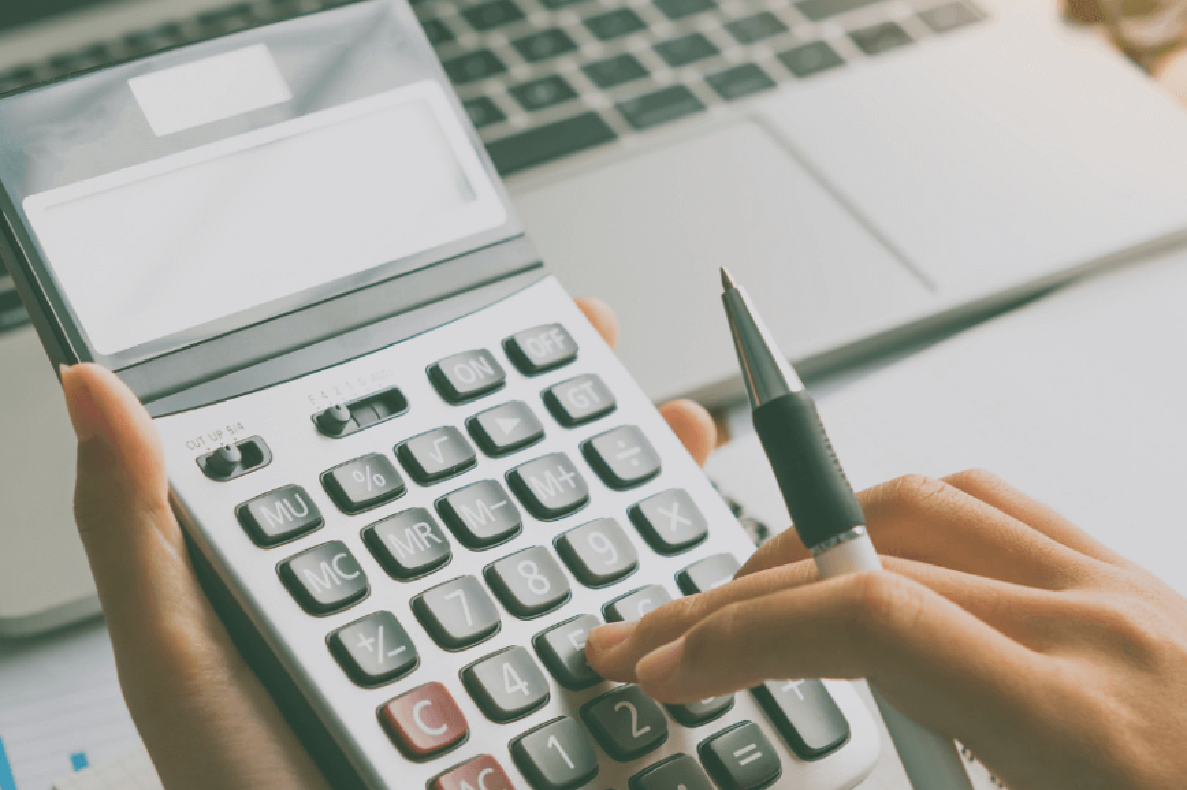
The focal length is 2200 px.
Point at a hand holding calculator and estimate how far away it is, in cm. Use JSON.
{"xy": [402, 468], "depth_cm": 38.6}
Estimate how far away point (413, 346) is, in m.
0.40
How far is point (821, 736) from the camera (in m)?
0.37
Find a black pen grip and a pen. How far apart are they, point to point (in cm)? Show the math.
Black pen grip: pixel (807, 469), depth ≈ 34.6 cm
Pen: pixel (915, 744), depth ≈ 33.7 cm
Gap in the image plane ≈ 4.5 cm
Depth gap = 34.6 - 33.7 = 0.9 cm
Straight-line distance = √(gap in the image plane² + depth gap²) = √(4.5² + 0.9²) = 4.6 cm
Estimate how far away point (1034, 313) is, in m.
0.48
